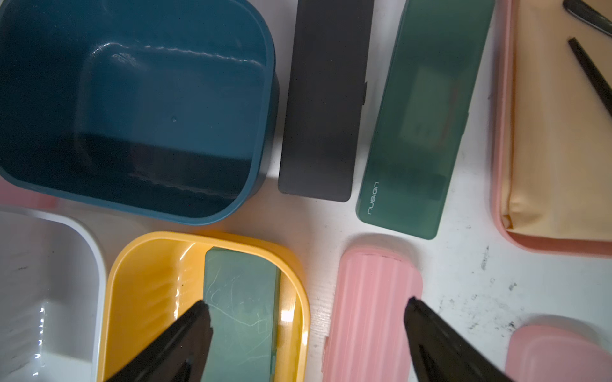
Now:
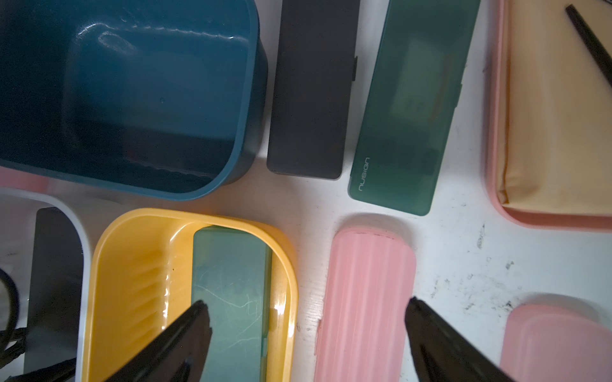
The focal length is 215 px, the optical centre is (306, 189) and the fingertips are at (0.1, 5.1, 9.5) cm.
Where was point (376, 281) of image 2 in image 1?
[383, 301]
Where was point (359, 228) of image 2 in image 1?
[366, 248]
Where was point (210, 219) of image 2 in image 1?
[223, 243]
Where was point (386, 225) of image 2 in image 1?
[393, 245]
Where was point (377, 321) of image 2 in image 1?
[384, 338]
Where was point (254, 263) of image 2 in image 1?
[264, 283]
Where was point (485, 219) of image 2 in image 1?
[489, 241]
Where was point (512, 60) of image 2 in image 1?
[517, 90]
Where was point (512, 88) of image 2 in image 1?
[517, 117]
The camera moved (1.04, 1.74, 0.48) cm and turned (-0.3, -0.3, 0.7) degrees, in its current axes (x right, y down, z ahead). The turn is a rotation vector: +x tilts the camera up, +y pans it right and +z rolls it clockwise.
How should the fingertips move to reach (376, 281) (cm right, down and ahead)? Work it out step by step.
In image 1: (383, 301)
Lens distortion: small, but non-square pixels can throw off triangulation
Depth ≈ 19.4 cm
Right of the camera ≈ 6.3 cm
Down from the camera ≈ 7.8 cm
From the fingertips = (right, down, depth) − fingertips = (6.3, 7.8, 19.4) − (0.1, 5.1, 9.5) = (6.2, 2.7, 9.9) cm
Between the fingers? no
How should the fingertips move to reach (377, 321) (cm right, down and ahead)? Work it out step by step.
In image 1: (384, 338)
Lens distortion: small
Without the rotation = (384, 338) rotated by (0.3, 0.3, -0.7) degrees = (387, 336)
Shift in y = 336 − 321 = 15 px
Pixels from centre = 336 − 189 = 147 px
Depth = (focal length × move down − pixels from centre × move ahead) / shift = (215 × 1.74 − 147 × 0.48) / 15 = (374.1 − 70.56) / 15 = 303.54 / 15 = 20.2 cm
Right of the camera ≈ 6.7 cm
Down from the camera ≈ 11.6 cm
From the fingertips = (right, down, depth) − fingertips = (6.7, 11.6, 20.2) − (0.1, 5.1, 9.5) = (6.6, 6.5, 10.7) cm
Between the fingers? no
